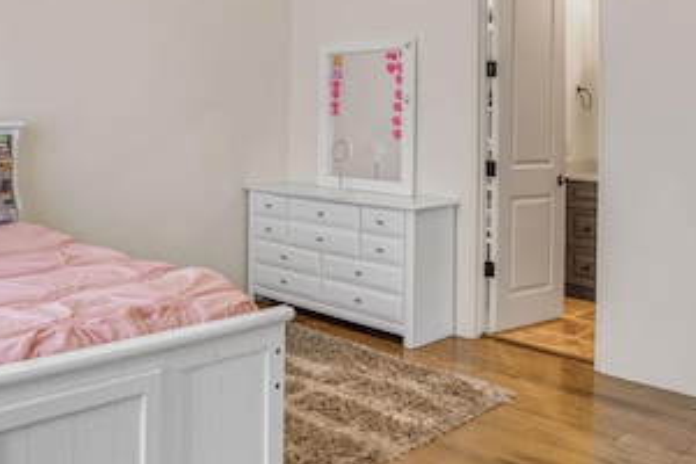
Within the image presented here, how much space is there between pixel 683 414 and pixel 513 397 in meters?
0.65

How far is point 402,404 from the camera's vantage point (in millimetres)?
3375

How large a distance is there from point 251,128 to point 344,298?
1.27 meters

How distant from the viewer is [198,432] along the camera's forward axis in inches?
80.3

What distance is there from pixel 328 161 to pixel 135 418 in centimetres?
327

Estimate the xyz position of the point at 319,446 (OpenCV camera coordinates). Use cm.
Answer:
(-12, 76, 291)

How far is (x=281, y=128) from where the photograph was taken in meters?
5.15

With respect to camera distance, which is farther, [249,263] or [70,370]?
[249,263]

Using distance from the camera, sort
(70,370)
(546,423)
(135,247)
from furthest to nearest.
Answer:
(135,247) → (546,423) → (70,370)

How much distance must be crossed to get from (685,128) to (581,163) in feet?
7.79

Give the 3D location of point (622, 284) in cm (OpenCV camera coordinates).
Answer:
(124, 22, 390)

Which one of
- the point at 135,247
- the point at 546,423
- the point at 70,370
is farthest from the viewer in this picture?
the point at 135,247

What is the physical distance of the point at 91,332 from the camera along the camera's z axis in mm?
1840

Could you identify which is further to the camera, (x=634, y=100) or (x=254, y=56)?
(x=254, y=56)

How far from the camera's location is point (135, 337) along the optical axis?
1.90 meters

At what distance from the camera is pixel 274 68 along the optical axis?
504 centimetres

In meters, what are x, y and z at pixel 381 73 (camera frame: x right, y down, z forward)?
(0.19, -0.95, 4.66)

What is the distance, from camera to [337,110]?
193 inches

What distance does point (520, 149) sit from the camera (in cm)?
450

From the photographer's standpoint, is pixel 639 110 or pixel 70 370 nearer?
pixel 70 370

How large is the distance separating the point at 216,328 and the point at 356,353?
204 cm

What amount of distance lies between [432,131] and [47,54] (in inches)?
84.6

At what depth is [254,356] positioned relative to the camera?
85.1 inches
